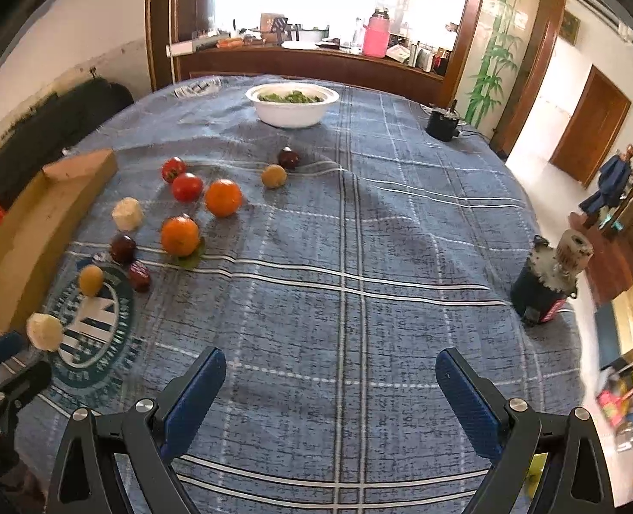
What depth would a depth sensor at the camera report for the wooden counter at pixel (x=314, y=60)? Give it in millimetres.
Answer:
Approximately 701 millimeters
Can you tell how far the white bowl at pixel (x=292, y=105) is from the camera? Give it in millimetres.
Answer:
Approximately 334 millimeters
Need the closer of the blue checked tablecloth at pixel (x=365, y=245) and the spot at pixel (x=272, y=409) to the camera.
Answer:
The spot at pixel (x=272, y=409)
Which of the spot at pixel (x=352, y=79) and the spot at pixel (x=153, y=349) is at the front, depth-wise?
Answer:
The spot at pixel (x=153, y=349)
